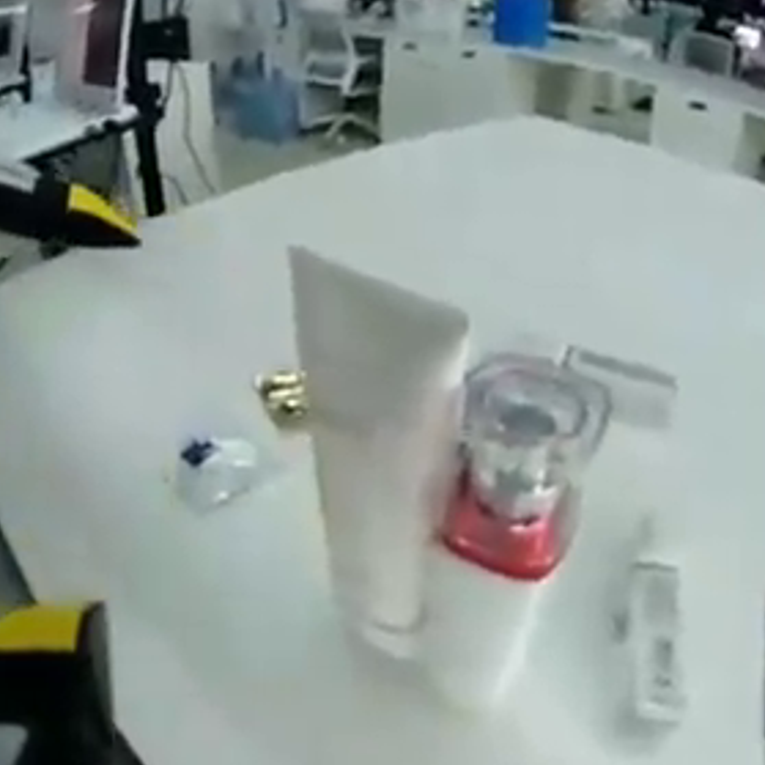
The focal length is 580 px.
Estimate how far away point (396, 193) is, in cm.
73.0
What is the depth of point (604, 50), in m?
2.916
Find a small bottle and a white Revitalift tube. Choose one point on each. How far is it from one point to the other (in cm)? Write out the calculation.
Small bottle: pixel (533, 415), depth ≈ 14.3 cm
White Revitalift tube: pixel (379, 349), depth ≈ 15.2 cm
Difference in the image plane ≈ 4.3 cm
Depth difference = 15.2 - 14.3 = 0.9 cm
Straight-line distance = √(difference in the image plane² + depth difference²) = √(4.3² + 0.9²) = 4.4 cm
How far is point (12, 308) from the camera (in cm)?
47.1
